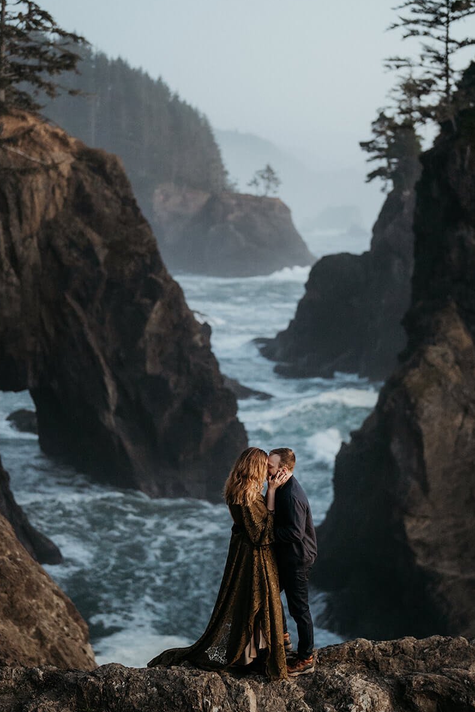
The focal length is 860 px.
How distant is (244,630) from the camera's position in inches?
303

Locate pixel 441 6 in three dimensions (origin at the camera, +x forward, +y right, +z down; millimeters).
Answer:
(30066, 7264, -12450)

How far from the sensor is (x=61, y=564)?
2800cm

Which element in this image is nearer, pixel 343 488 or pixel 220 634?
pixel 220 634

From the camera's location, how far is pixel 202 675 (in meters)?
7.65

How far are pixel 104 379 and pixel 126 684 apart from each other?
2608cm

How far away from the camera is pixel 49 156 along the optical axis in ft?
101

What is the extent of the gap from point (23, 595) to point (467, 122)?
20991mm

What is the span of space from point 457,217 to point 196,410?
14188mm

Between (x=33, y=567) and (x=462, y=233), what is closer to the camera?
(x=33, y=567)

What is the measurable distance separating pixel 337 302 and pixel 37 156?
29.0m

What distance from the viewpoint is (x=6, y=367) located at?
31571 mm

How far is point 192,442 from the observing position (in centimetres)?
3619

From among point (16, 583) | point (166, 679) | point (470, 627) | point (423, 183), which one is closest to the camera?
point (166, 679)

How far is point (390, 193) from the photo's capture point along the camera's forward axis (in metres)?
54.9

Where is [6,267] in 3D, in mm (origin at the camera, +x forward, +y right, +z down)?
(29435, -7921, -3035)

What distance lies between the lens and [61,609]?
12.3 meters

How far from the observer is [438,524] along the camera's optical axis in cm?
2450

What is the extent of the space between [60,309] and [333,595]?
47.0 feet

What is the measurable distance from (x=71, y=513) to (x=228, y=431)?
7.98 metres

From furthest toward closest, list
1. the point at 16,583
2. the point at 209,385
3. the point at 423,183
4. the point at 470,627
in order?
the point at 209,385 → the point at 423,183 → the point at 470,627 → the point at 16,583

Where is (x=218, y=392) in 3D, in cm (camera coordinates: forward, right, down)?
(3647, -80, 156)

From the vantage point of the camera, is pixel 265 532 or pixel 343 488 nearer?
pixel 265 532
